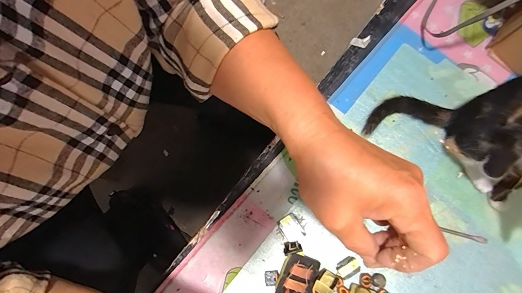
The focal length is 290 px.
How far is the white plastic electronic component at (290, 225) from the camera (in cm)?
43.6
